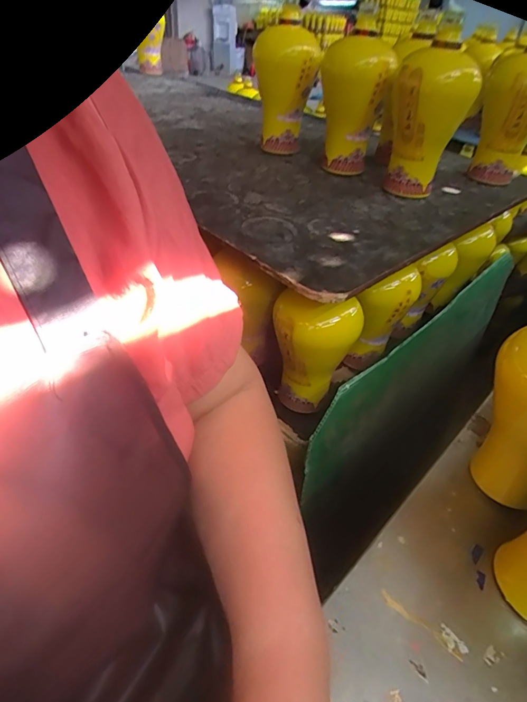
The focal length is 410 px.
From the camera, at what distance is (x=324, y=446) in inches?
19.59

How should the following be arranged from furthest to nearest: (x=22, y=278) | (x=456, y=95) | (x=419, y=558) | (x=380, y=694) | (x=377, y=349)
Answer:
(x=377, y=349) > (x=456, y=95) > (x=419, y=558) > (x=380, y=694) > (x=22, y=278)

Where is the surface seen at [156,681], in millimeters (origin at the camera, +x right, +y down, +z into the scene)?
(-77, 238, 299)

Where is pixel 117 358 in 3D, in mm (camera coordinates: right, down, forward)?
(-74, 4, 209)

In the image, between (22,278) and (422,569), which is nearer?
(22,278)

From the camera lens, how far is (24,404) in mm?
180

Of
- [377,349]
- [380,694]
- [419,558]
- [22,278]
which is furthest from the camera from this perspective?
[377,349]

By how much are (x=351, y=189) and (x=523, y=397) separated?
14.71 inches

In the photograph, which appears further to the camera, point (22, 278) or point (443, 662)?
point (443, 662)

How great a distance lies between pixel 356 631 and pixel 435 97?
0.556 meters

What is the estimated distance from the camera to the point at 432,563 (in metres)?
0.355

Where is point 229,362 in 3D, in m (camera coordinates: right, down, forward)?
(-0.025, 0.009, 0.304)

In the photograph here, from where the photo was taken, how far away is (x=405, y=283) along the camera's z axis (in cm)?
53.9

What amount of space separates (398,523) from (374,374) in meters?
0.190

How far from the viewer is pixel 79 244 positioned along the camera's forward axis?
199 millimetres

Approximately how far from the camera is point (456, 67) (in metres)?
0.433

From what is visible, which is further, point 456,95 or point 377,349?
point 377,349

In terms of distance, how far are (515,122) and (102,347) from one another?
1.780ft

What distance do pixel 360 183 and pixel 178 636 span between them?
575mm

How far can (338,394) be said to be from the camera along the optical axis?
476mm

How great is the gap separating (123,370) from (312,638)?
0.573ft

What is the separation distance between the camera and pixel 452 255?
0.598m

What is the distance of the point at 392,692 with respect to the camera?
0.283 m
